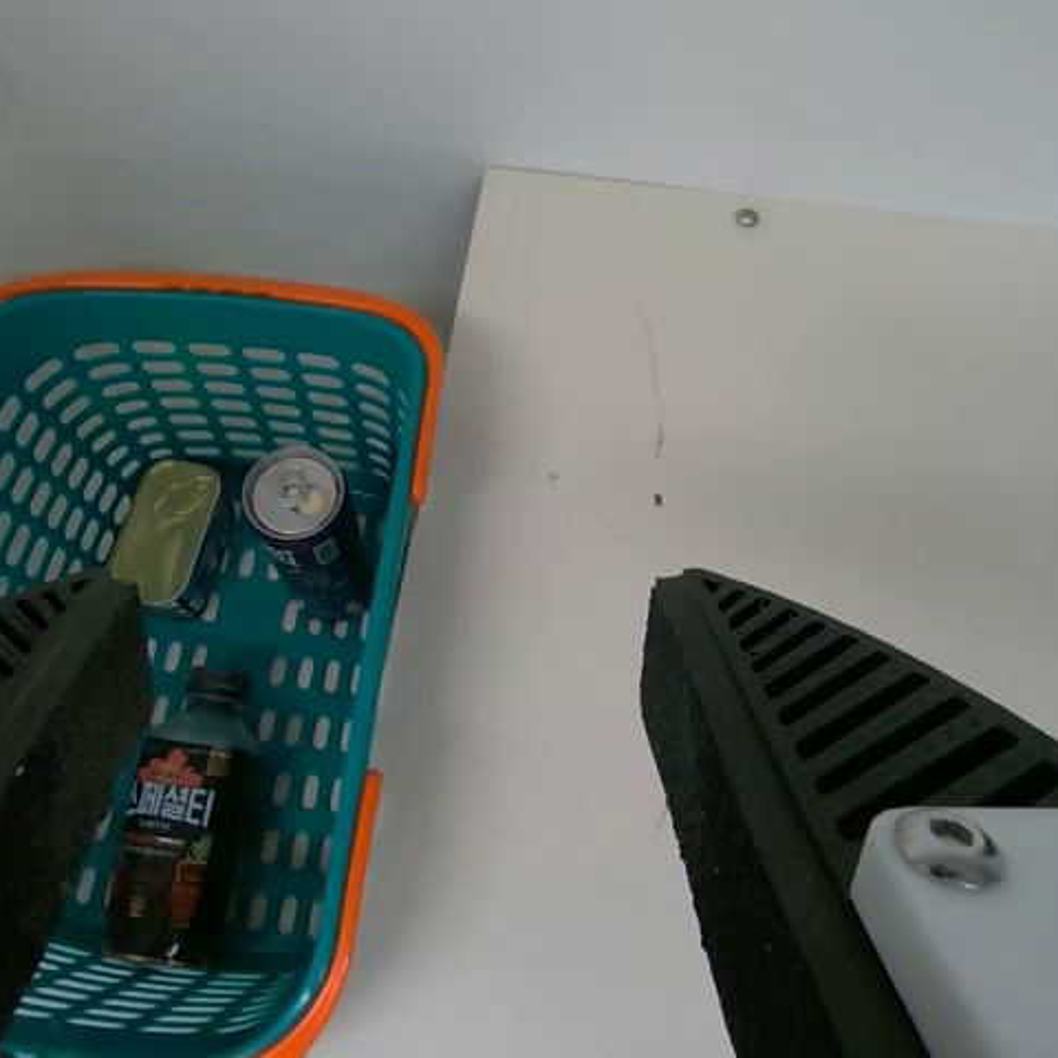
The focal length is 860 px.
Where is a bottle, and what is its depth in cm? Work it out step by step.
Location: (192, 814)
Endpoints: (153, 961), (229, 673)
Apparent size = √((229 − 153)² + (961 − 673)²) = 298 px
Real size ≈ 16.0 cm
Distance from the camera = focal length × real size ÷ apparent size = 860 × 16.0 ÷ 298 = 46.2 cm
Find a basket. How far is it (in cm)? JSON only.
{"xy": [73, 380], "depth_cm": 53.5}
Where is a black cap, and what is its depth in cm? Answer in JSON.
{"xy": [217, 684], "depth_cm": 52.3}
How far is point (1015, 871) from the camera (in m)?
0.063
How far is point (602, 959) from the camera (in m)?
0.379
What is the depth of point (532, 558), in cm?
45.6
